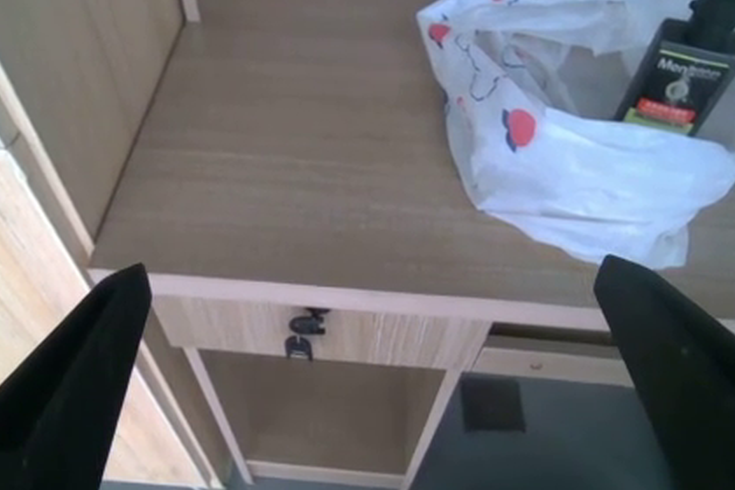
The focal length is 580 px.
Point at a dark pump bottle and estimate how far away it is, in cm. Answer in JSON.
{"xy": [692, 60], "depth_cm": 41.9}
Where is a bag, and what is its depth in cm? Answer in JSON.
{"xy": [602, 182], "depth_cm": 38.2}
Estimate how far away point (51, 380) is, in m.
0.09
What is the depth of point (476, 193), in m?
0.44
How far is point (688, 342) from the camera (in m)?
0.10
